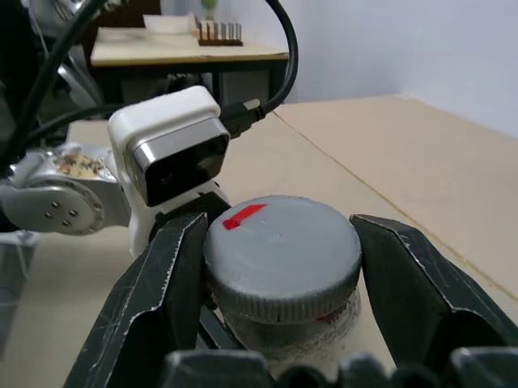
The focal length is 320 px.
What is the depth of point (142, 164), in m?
0.124
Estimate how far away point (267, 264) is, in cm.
8.7
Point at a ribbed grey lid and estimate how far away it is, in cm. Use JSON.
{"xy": [283, 251], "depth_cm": 9.1}
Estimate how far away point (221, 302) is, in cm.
8.8
